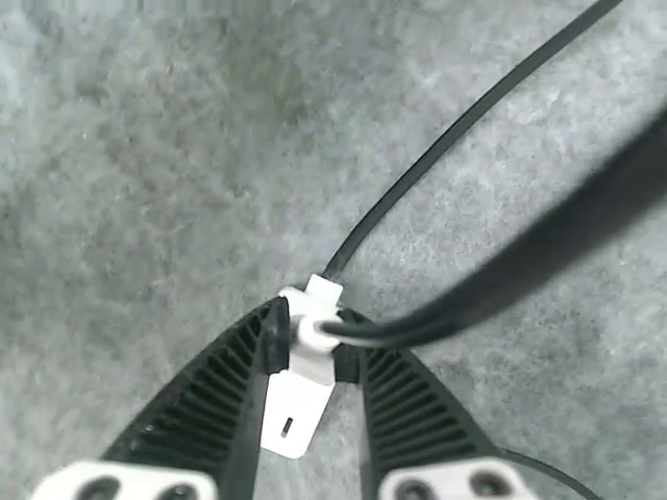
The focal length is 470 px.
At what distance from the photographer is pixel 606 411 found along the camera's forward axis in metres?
0.161

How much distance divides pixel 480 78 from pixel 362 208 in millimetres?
52

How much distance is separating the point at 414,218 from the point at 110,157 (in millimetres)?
91

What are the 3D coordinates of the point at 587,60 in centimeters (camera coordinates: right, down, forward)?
(7.2, -5.6, 14.0)

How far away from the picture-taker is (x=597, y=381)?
0.521ft

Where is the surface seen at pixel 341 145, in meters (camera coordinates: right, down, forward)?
(-0.001, -0.031, 0.140)

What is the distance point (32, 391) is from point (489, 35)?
0.177m

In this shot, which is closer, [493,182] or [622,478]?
[493,182]

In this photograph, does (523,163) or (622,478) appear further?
(622,478)

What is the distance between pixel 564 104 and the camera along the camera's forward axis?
0.142 m

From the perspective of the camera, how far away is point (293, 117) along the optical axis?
5.44 inches

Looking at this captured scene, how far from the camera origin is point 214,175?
140 millimetres

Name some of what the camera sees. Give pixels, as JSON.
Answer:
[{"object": "white connector", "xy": [294, 401]}]

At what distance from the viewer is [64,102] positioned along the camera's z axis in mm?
134

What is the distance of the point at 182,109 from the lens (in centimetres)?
13.6

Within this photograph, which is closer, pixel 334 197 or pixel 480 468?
pixel 480 468

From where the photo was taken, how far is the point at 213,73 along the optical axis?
0.442 ft

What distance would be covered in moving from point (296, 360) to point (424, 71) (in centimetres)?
9.0
